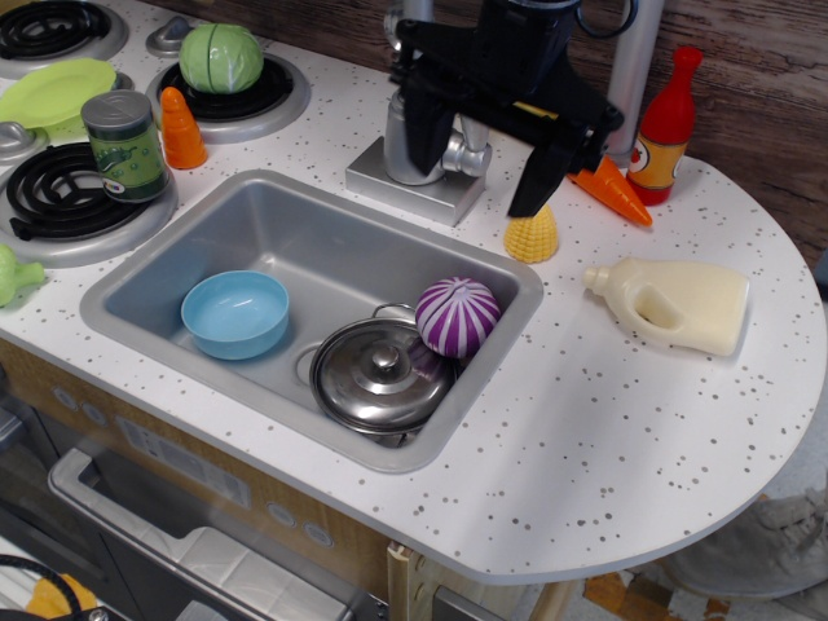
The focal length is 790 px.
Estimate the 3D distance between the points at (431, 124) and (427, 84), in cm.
2.0
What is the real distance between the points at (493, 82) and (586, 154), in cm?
5.0
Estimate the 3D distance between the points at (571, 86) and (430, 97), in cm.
5.9
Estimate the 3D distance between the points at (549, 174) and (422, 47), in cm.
7.5
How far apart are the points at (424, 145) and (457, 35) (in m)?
0.05
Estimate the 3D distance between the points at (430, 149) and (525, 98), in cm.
6.5
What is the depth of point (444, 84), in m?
0.34
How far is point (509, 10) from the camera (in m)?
0.28
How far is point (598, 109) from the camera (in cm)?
31.7
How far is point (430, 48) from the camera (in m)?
0.33
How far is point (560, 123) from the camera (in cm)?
32.5
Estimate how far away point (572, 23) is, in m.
0.32
